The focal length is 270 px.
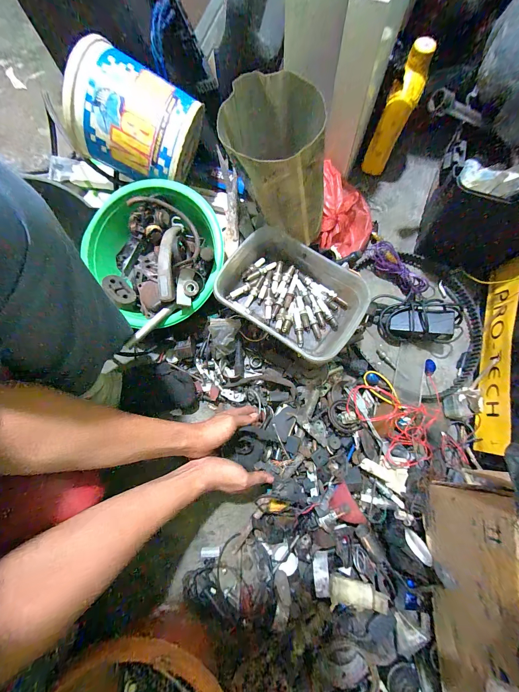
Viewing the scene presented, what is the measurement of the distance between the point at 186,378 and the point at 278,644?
18.10 inches

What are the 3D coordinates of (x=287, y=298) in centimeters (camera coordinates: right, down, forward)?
(5.3, -9.1, 51.8)

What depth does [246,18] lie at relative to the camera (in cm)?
44.7

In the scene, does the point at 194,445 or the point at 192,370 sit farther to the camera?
the point at 192,370

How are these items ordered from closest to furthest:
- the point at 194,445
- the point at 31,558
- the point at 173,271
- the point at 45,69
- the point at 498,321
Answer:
the point at 31,558
the point at 194,445
the point at 173,271
the point at 498,321
the point at 45,69

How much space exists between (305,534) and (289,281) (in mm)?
452

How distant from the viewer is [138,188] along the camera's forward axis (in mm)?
514

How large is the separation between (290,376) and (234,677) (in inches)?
18.90

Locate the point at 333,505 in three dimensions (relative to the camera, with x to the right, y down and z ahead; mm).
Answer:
(121, 262, 443)

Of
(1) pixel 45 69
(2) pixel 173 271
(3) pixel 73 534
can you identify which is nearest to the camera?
(3) pixel 73 534

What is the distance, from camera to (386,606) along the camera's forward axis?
15.28 inches

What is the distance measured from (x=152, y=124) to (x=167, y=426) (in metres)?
0.498

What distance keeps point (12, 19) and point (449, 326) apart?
129.2cm

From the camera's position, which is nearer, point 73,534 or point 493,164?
point 73,534

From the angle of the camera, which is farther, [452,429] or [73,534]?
[452,429]

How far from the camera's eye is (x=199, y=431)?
41.4 centimetres

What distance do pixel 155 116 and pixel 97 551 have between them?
2.102 ft

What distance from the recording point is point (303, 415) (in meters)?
0.503

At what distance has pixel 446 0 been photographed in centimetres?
44.1

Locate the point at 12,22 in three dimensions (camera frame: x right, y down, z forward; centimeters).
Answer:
(-63.3, -83.1, 69.4)

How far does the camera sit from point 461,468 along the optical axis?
19.60 inches

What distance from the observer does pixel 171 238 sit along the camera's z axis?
1.618ft

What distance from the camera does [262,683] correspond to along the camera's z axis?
0.416 meters
